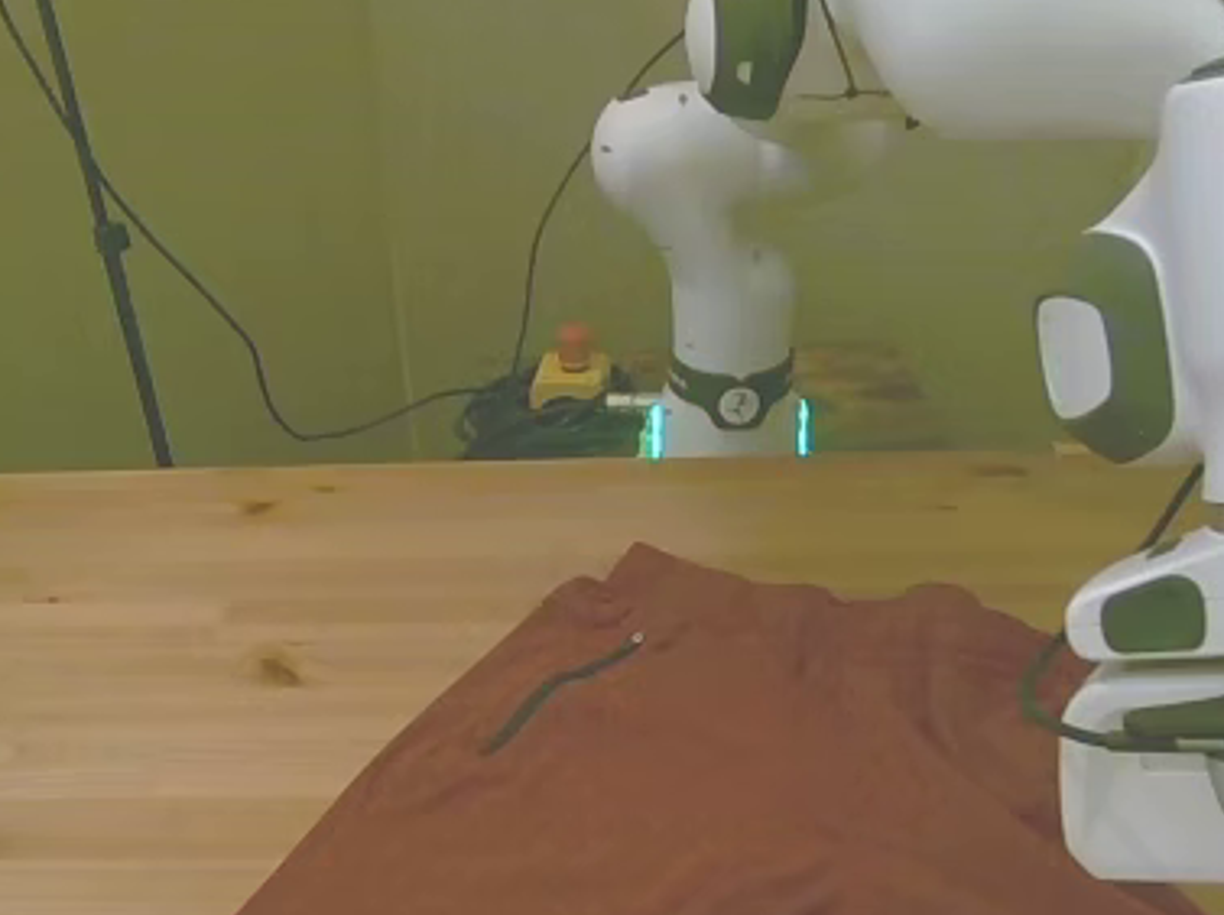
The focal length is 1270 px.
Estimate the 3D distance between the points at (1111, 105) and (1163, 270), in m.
0.21
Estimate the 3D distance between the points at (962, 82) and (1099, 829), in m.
0.34
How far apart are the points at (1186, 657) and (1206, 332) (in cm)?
9.7
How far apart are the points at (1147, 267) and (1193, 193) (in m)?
0.04
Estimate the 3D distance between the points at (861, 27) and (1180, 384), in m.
0.29
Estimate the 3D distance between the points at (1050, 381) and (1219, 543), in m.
0.10
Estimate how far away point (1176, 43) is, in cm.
53.4
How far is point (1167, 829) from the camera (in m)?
0.41
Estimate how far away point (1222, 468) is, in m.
0.38
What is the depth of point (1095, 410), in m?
0.43
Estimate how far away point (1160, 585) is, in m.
0.38
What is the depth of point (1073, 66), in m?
0.56
